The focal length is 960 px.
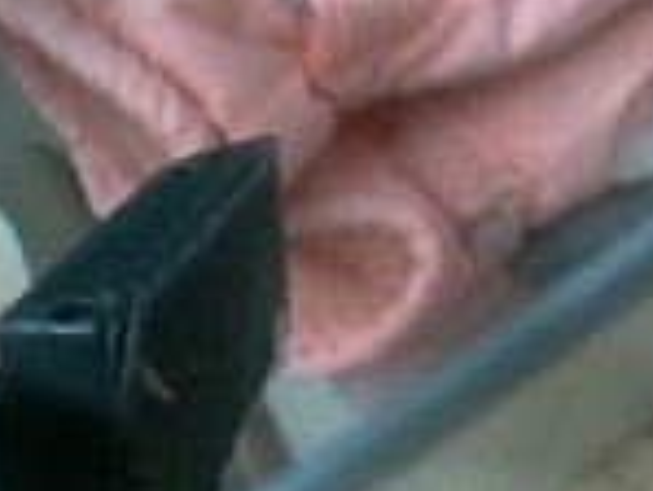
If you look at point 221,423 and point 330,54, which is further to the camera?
point 330,54

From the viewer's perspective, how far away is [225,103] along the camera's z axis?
0.489ft

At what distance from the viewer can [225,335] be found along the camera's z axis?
0.09 metres

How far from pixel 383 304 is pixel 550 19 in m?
0.07

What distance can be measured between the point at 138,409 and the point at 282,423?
198mm

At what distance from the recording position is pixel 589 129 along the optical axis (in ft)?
0.63

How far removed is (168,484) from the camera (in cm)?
7.6

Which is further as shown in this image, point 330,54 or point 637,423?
point 637,423

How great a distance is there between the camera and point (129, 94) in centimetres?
15.2

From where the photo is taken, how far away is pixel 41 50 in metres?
0.16

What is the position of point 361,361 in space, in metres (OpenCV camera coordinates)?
(0.008, 0.023, 0.194)

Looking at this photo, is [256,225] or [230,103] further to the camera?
[230,103]

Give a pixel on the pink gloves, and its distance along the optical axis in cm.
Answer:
[479,50], 17.7 cm

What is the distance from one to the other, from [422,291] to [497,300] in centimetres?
2.4

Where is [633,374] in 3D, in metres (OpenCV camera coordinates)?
(0.064, 0.028, 0.195)

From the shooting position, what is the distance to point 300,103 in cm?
16.2

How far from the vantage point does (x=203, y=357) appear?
0.08m

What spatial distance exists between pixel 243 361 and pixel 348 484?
0.246 feet
